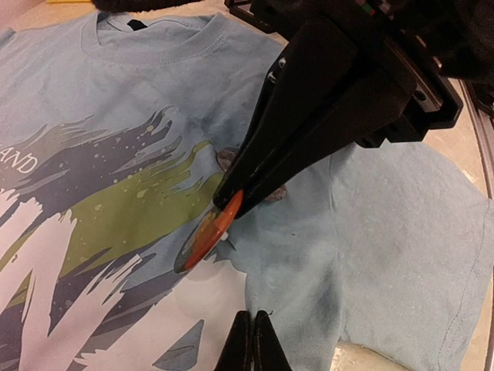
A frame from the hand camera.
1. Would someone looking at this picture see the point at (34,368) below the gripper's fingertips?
Yep
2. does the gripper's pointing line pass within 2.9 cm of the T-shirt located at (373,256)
Nope
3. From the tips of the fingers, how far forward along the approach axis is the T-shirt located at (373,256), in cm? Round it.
4 cm
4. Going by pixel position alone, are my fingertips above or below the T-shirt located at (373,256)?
Below
